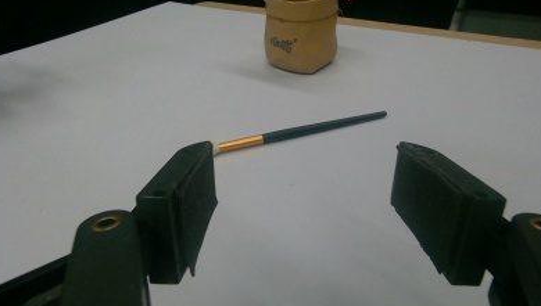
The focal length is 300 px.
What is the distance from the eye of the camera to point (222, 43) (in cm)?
44.4

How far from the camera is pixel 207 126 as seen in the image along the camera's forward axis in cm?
27.7

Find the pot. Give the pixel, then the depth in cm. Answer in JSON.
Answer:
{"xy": [301, 31], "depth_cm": 30.5}

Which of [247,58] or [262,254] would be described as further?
[247,58]

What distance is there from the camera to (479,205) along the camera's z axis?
0.213 ft

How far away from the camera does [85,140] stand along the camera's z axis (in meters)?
0.28

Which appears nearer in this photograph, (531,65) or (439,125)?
(439,125)

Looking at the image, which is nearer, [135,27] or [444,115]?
[444,115]

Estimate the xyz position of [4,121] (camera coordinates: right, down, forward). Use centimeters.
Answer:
(-27.8, -3.3, 32.0)

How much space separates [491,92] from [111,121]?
368 millimetres

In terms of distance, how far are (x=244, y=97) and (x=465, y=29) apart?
1596 mm

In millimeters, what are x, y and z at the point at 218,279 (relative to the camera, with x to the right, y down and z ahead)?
(-28, 68, 163)

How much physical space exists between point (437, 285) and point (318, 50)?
0.25 m

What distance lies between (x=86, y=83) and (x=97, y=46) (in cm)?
14.1

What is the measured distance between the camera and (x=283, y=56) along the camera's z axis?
33.3 centimetres

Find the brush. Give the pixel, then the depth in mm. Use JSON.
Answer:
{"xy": [300, 132], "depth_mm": 248}

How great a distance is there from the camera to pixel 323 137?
0.810ft

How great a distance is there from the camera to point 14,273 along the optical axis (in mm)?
179

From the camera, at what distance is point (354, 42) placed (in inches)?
15.89
